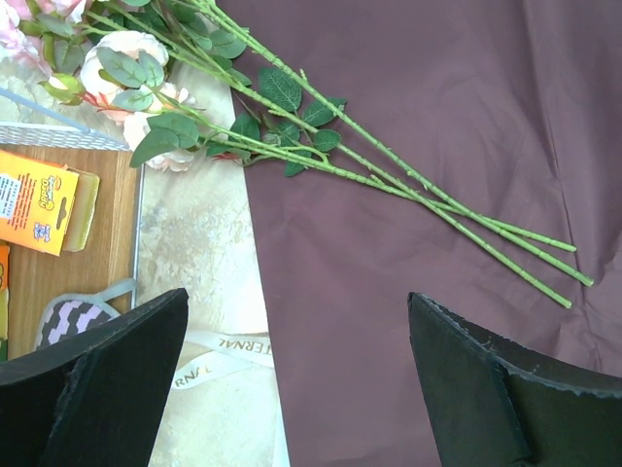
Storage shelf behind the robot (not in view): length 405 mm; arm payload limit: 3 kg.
Compute the norm of the vector from the cream ribbon at column 224, row 355 to the stems at column 389, row 157. Give it in centimetres. Round it. Write numbers in words.
Twenty-three centimetres.

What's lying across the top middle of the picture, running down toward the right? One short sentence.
It's a bunch of long-stemmed flowers.

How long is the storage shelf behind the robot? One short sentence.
The storage shelf is 405 mm long.

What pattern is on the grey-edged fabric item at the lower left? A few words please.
dark and pale checks

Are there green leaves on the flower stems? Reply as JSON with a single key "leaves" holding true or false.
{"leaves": true}

